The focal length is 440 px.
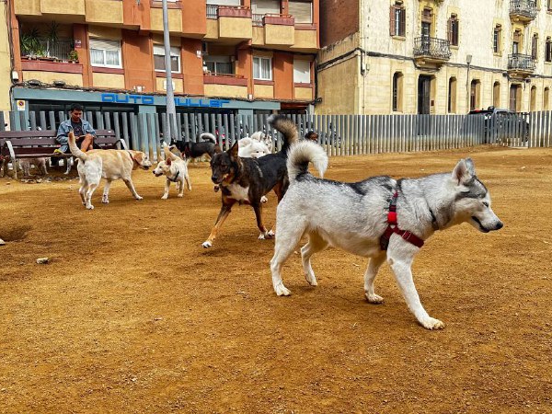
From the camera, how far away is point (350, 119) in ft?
67.4

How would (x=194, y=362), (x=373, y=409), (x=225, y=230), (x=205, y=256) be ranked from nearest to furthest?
(x=373, y=409), (x=194, y=362), (x=205, y=256), (x=225, y=230)

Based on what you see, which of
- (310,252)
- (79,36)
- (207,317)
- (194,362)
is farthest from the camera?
(79,36)

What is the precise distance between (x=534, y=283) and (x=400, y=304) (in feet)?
4.14

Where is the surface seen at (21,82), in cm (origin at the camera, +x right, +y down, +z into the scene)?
(-1332, -652, 2309)

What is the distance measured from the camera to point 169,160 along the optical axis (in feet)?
29.3

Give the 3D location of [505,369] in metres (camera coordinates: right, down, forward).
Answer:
(1.27, 0.90, 2.47)

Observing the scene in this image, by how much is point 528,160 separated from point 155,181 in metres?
13.2

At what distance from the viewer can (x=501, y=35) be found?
35341mm

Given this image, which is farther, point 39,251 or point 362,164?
point 362,164

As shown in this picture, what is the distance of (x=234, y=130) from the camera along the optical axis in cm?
1738

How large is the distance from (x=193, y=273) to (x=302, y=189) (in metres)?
1.46

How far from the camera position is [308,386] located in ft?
7.62

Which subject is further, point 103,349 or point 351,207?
point 351,207

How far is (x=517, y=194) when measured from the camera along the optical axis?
852cm

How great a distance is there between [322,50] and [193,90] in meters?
9.87

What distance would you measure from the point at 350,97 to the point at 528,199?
22.6 m

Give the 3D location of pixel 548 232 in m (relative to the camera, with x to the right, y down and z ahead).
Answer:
(3.36, 0.31, 5.50)

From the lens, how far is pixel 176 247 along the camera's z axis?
5244 mm

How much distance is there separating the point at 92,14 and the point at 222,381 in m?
25.9

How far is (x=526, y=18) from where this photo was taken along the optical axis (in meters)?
36.1

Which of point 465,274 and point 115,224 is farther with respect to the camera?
point 115,224

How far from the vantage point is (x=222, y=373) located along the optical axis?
2458 millimetres
